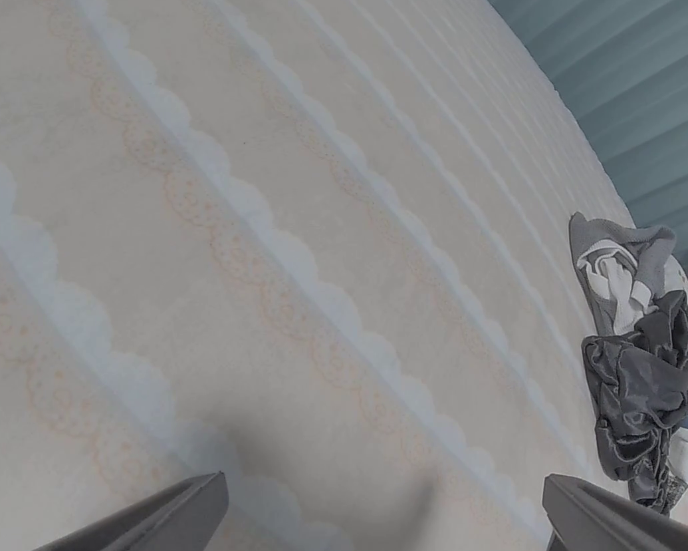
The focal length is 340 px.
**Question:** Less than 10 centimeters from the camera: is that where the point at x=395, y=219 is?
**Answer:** no

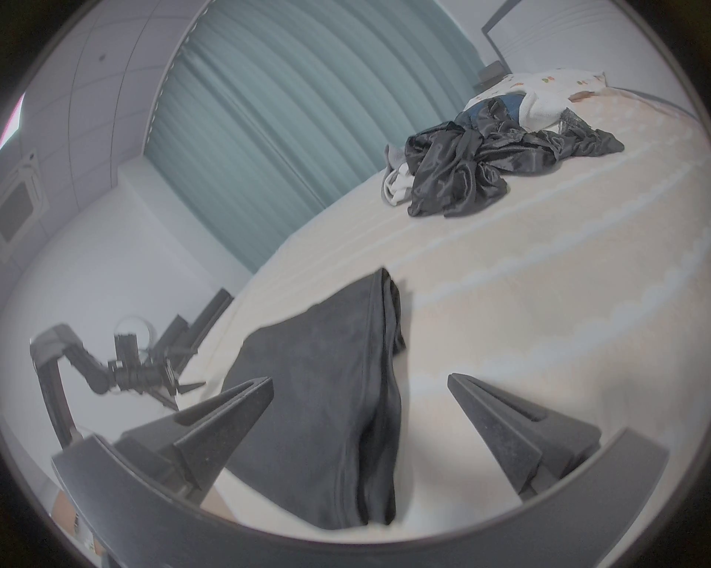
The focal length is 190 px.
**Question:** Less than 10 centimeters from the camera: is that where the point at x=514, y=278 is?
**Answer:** no

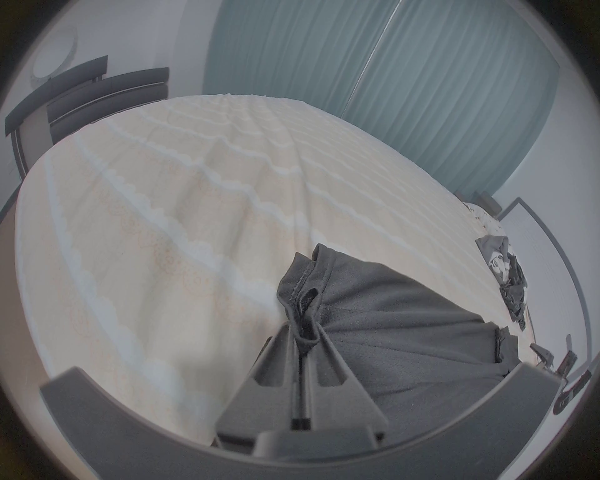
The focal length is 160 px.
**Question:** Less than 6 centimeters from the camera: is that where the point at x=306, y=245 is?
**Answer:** no

